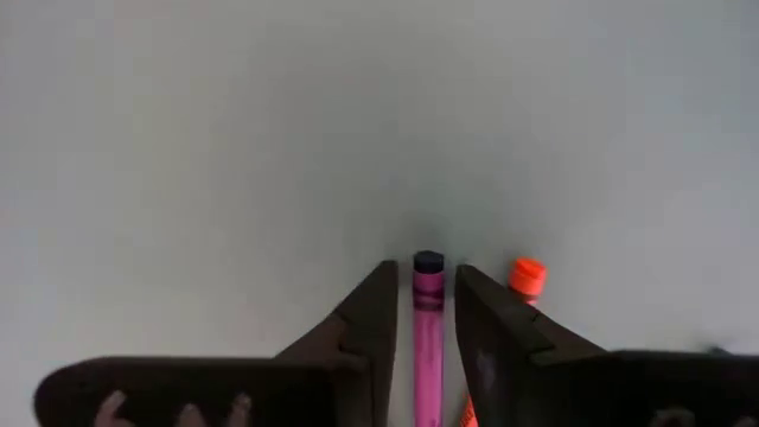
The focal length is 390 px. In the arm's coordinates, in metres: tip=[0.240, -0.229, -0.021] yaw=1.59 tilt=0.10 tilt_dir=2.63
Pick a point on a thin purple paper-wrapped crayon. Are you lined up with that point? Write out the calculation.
Thin purple paper-wrapped crayon: pixel (428, 326)
Going straight down, the gripper lands at: (421, 278)
Gap right in the picture ≈ 0.001 m
Gap up in the picture ≈ -0.008 m
Picture right, in the arm's axes = (cos(yaw), sin(yaw)) = (cos(1.59), sin(1.59)) = (-0.019, 1.000)
Picture up, in the arm's axes = (-sin(yaw), cos(yaw)) = (-1.000, -0.019)
Move = gap right × picture right + gap up × picture up = 0.001 × (-0.019, 1.000) + (-0.008) × (-1.000, -0.019) = (0.008, 0.001) m
Target = tip + move = (0.240, -0.229) + (0.008, 0.001) = (0.248, -0.228) m
Distance to move = √(0.008² + 0.001²) = 0.008 m
Lined up (within 0.02 m)? 0.008 < 0.02, so yes
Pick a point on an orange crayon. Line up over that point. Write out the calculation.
Orange crayon: pixel (521, 281)
Going straight down, the gripper lands at: (421, 278)
Gap right in the picture ≈ 0.023 m
Gap up in the picture ≈ 0.005 m
Picture right, in the arm's axes = (cos(yaw), sin(yaw)) = (cos(1.59), sin(1.59)) = (-0.019, 1.000)
Picture up, in the arm's axes = (-sin(yaw), cos(yaw)) = (-1.000, -0.019)
Move = gap right × picture right + gap up × picture up = 0.023 × (-0.019, 1.000) + 0.005 × (-1.000, -0.019) = (-0.005, 0.023) m
Target = tip + move = (0.240, -0.229) + (-0.005, 0.023) = (0.235, -0.206) m
Distance to move = √((-0.005)² + 0.023²) = 0.024 m
Lined up before moving (within 0.02 m)? 0.024 ≥ 0.02, so no
